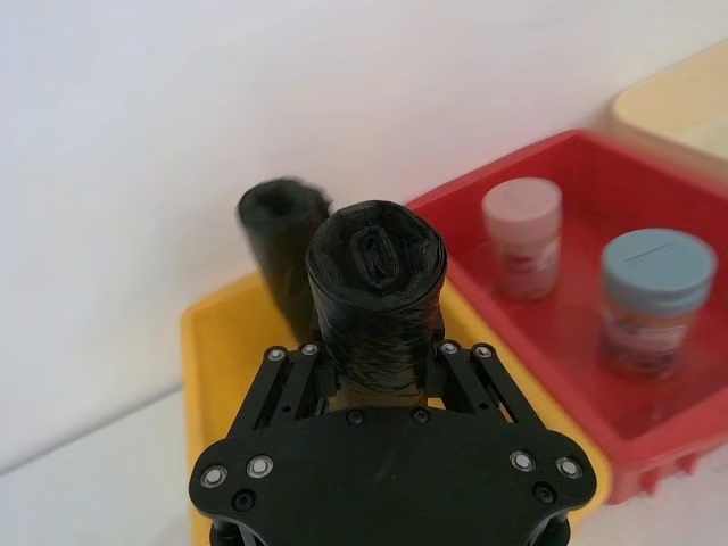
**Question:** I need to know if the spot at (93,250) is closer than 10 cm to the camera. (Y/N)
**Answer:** N

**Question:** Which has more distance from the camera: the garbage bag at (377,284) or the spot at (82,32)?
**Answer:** The spot at (82,32)

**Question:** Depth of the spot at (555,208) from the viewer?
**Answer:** 29.5 cm

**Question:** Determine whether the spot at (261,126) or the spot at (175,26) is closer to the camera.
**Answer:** The spot at (175,26)

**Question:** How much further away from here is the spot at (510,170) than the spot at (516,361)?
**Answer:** 13.7 cm

